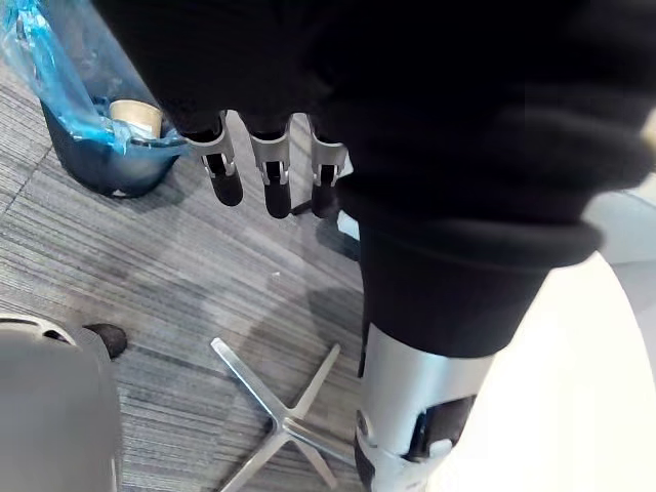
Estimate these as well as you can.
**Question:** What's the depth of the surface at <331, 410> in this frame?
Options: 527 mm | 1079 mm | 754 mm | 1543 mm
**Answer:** 754 mm

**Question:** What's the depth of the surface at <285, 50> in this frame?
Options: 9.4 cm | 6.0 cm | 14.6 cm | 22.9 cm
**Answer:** 6.0 cm

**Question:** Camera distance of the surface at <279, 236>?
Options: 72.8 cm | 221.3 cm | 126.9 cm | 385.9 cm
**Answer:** 72.8 cm

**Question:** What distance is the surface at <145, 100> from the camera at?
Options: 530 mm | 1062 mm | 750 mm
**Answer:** 530 mm

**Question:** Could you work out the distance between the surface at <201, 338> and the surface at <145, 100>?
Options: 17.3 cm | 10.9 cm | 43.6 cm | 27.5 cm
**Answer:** 43.6 cm

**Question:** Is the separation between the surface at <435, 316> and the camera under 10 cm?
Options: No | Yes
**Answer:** Yes

